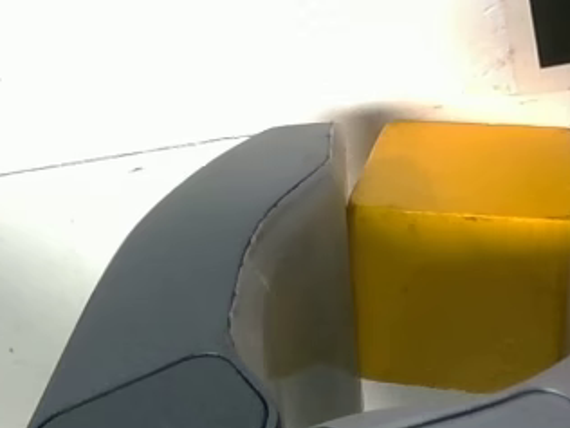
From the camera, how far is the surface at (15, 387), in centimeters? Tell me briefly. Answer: From the viewpoint of this photo, the surface at (15, 387) is 25.1 cm away.
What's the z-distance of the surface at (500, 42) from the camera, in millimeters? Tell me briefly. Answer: The surface at (500, 42) is at a depth of 139 mm.
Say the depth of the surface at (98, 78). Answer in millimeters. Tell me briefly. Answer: Seen from the camera, the surface at (98, 78) lies at a depth of 176 mm.
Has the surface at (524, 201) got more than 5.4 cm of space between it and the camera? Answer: Yep
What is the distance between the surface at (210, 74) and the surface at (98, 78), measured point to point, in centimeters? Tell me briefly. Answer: The estimated distance from the surface at (98, 78) to the surface at (210, 74) is 3.0 cm.
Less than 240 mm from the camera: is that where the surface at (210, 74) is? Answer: Yep
